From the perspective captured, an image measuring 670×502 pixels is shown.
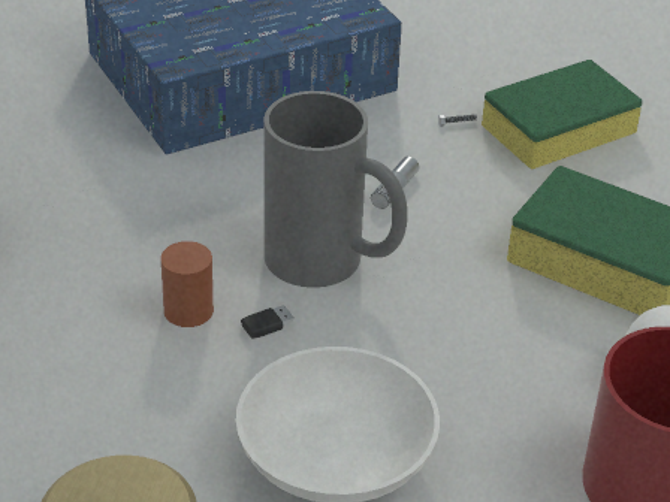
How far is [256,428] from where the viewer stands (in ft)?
2.904

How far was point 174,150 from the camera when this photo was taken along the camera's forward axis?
43.85 inches

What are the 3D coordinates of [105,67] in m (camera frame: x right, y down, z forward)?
(-0.178, -0.142, 1.186)

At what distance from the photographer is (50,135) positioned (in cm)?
112.8

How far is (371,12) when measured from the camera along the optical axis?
115.5 centimetres

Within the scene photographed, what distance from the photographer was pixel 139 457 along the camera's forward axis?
0.839 m

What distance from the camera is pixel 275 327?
3.173 feet

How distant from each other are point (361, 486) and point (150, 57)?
386mm

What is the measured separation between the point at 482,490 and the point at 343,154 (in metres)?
0.225

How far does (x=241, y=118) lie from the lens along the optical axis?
1.127m

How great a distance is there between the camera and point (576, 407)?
928mm

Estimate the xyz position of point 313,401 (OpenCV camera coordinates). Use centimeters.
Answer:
(-1.3, 9.1, 91.4)

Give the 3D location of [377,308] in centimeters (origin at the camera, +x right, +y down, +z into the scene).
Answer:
(2.8, 3.8, 99.2)

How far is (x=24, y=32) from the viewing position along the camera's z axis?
48.65 inches
